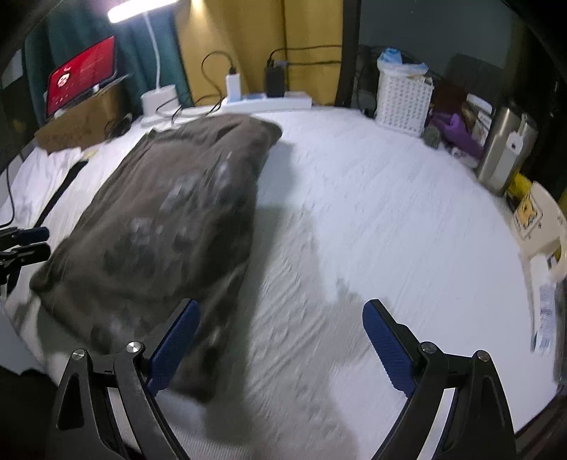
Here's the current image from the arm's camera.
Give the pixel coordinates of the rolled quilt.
Not visible.
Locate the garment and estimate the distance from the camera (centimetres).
(x=170, y=219), 17.3 cm
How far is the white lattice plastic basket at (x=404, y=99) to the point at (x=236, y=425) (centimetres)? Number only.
48.6
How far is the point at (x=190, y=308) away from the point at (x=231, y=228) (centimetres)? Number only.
8.2
